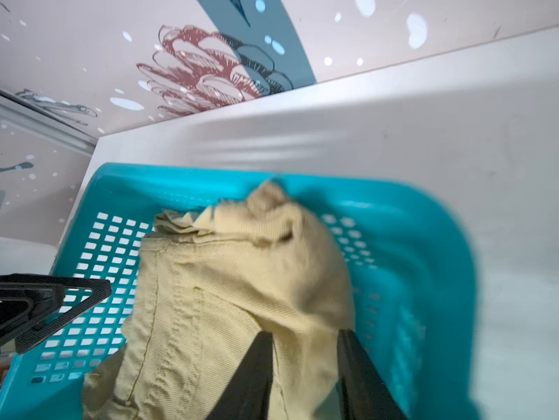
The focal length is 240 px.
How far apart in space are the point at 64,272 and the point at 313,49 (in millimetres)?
338

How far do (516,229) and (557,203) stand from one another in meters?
0.028

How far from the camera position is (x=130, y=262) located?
29.6 centimetres

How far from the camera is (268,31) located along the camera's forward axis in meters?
0.253

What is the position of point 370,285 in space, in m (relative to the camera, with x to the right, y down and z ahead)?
(0.074, 0.057, 0.184)

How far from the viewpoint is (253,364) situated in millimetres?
75

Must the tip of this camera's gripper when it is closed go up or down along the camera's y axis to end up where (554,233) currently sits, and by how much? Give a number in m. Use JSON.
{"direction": "up", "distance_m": 0.036}

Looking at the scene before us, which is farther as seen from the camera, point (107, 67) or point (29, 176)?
point (29, 176)

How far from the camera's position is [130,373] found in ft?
0.782

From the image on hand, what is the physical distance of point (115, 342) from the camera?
11.38 inches

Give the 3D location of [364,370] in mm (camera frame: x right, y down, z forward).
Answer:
(26, 45, 69)

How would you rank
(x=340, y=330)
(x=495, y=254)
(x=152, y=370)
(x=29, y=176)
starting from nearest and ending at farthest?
(x=340, y=330), (x=495, y=254), (x=152, y=370), (x=29, y=176)

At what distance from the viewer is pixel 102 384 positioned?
244mm

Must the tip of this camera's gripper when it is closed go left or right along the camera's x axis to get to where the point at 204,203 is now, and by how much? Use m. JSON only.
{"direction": "left", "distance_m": 0.074}

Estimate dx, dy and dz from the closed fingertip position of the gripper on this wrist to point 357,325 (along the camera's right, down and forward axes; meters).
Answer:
(0.053, 0.035, 0.086)

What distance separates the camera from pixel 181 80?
0.356 meters

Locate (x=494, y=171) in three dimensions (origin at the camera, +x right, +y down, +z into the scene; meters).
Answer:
(0.162, -0.027, 0.161)

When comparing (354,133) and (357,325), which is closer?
(357,325)

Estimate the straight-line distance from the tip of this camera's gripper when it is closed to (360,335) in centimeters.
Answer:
10.8

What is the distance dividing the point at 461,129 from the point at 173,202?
27.1 centimetres

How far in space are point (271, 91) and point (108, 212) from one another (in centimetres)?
23.7

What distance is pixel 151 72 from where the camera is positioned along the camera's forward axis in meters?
0.357

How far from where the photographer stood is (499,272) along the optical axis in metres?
0.145

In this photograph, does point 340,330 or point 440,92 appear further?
point 440,92

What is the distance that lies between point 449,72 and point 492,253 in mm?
154

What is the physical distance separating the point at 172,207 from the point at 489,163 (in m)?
0.298

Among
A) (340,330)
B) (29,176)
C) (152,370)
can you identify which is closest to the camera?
(340,330)
